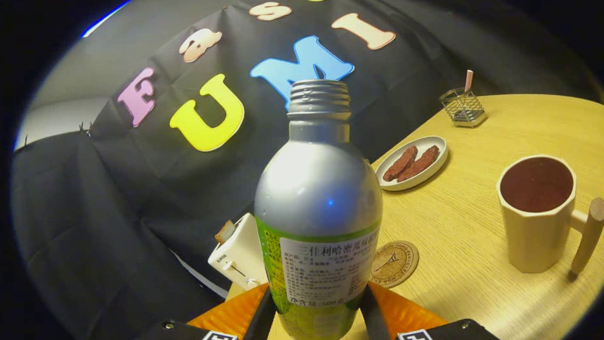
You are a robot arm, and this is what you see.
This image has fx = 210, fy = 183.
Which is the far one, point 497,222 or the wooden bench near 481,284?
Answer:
point 497,222
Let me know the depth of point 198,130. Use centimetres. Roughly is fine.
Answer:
75 centimetres
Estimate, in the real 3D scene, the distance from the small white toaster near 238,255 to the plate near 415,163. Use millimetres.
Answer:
458 millimetres
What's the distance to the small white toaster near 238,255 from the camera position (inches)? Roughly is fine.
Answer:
16 inches
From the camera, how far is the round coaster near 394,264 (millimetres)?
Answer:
249 millimetres
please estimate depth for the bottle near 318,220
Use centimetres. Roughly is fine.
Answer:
8 centimetres
